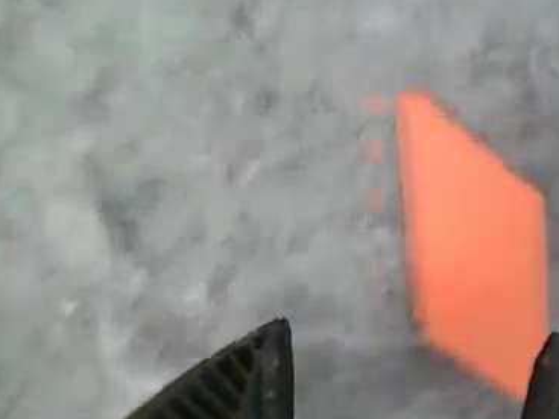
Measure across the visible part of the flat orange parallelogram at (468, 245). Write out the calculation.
True size ≈ 3.3 cm
Opposite edges: (404, 250), (547, 239)
Size in the image = √((547 - 404)² + (250 - 239)²) = 143 px
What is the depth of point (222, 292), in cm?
13.5
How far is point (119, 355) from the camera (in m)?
0.133
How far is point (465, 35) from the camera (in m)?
0.135
